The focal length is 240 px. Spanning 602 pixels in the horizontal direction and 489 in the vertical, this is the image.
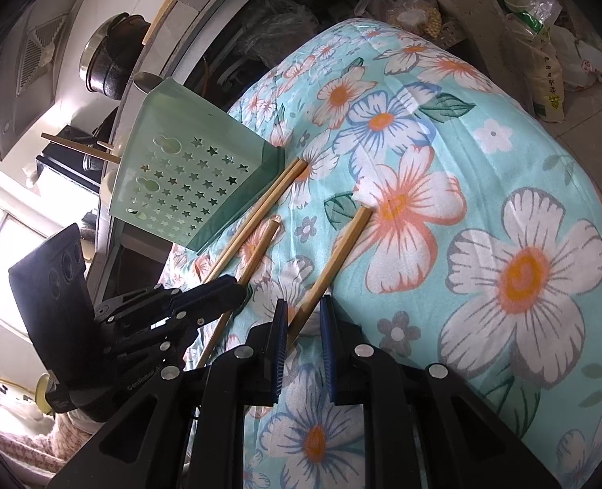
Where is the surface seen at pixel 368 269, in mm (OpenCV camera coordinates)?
(30, 11, 104)

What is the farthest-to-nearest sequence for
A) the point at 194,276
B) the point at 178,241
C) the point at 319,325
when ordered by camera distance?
the point at 178,241
the point at 194,276
the point at 319,325

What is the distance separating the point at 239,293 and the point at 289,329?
6.1 centimetres

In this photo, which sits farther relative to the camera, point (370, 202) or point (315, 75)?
point (315, 75)

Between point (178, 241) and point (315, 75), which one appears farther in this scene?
point (178, 241)

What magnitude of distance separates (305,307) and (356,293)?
2.9 cm

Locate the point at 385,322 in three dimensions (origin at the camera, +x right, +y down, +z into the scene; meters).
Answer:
(0.033, 0.030, 0.088)

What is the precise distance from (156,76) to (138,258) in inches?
60.29

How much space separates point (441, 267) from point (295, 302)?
81 mm

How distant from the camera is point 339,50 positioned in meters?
0.214

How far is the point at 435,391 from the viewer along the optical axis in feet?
0.178

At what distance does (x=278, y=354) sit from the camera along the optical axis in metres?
0.081

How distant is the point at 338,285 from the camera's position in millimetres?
114

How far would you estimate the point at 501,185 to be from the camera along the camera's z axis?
6.8 centimetres

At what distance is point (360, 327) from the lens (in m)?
0.095

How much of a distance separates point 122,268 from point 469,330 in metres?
1.591

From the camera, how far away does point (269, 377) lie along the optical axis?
70 millimetres

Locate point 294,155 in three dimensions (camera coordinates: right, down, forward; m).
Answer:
(-0.006, -0.079, 0.207)

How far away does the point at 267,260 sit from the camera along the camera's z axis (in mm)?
171

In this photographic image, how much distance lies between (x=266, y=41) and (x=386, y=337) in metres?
0.619

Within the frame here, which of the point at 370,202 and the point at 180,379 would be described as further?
the point at 370,202

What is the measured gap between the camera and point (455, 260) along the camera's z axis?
0.075 metres

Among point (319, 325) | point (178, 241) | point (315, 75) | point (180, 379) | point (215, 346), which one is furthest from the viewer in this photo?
point (178, 241)
